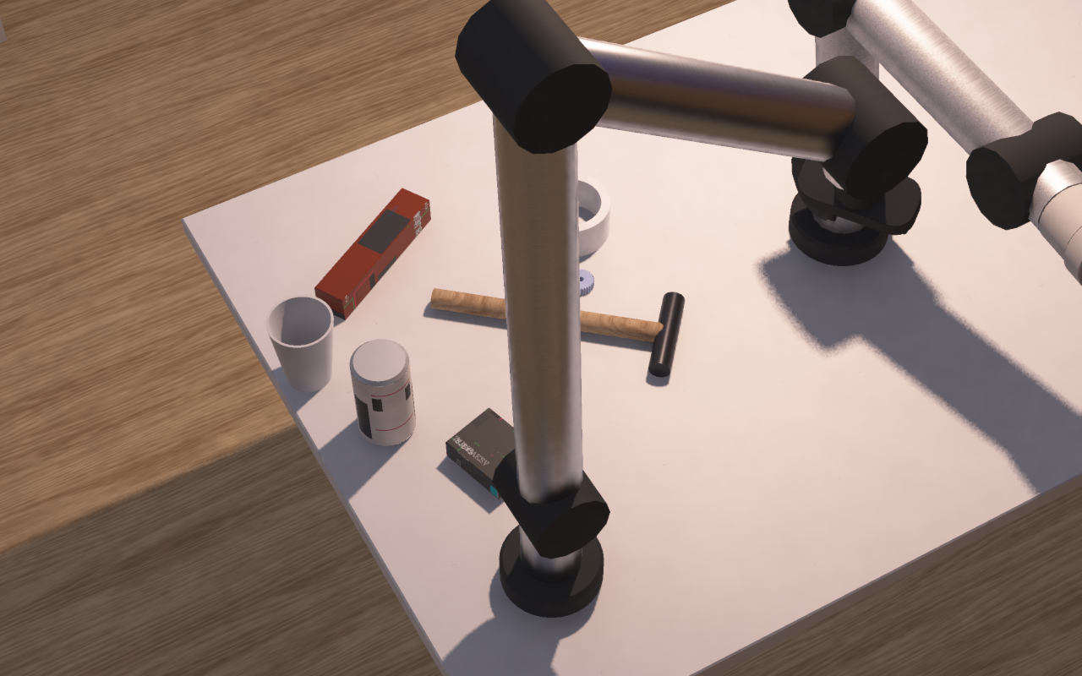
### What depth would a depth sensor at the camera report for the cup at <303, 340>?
Approx. 7.1 ft

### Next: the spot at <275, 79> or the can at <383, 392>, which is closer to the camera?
The can at <383, 392>

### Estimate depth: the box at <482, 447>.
Approx. 6.8 ft

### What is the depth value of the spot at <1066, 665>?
Approx. 8.7 ft

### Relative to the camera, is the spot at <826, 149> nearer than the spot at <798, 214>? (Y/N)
Y

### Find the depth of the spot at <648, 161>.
Approx. 7.8 ft

